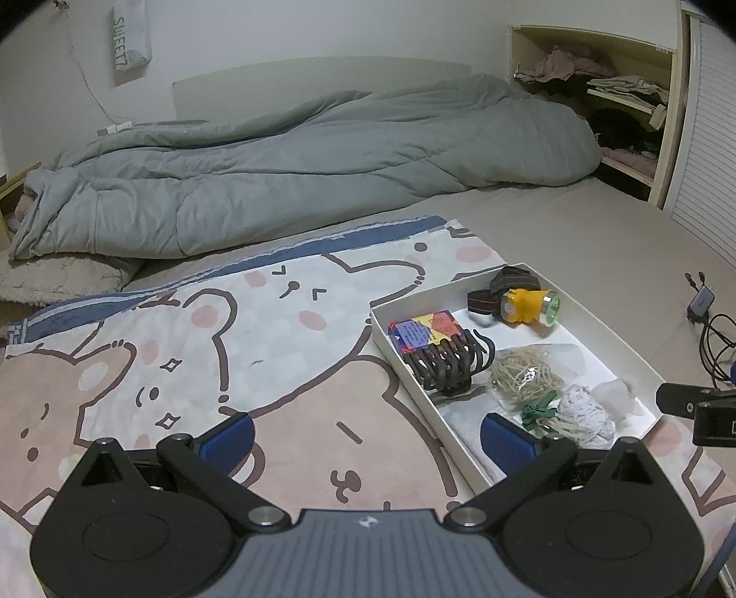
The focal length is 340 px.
(1) how far is point column 207, row 284 from the bear-print blanket at pixel column 183, row 331 in real life
Solution: Just about 0.096 meters.
(2) Which is closer to where the photo was taken from, point column 347, row 117 or the bear-print blanket at pixel column 183, row 331?
Solution: Pretty sure it's the bear-print blanket at pixel column 183, row 331.
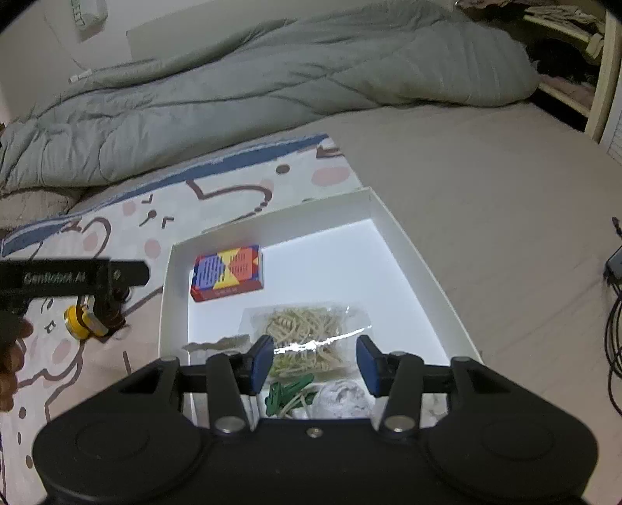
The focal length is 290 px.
(3) how far is the green clip at pixel column 290, row 394 from the white shallow box at pixel column 422, row 268 in real life
Solution: Just about 0.177 meters.
(4) Which is closer to where the photo was taken from, point column 523, row 212 or the green clip at pixel column 290, row 394?
Solution: Pretty sure it's the green clip at pixel column 290, row 394.
